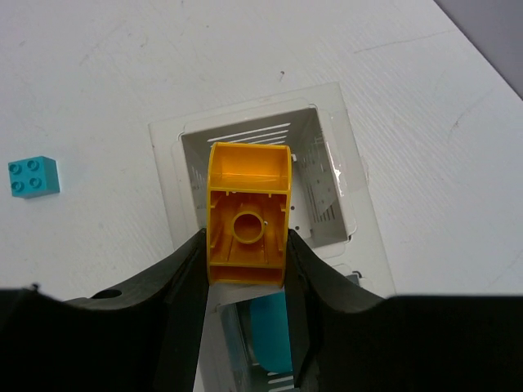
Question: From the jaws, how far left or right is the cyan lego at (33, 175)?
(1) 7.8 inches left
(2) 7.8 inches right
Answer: 1

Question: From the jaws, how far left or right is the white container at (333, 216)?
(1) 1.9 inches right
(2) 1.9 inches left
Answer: 1

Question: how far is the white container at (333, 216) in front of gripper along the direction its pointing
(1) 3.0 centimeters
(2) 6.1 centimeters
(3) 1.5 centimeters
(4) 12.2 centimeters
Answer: 1

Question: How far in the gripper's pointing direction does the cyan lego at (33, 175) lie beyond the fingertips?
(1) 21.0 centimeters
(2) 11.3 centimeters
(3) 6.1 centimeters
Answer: 2

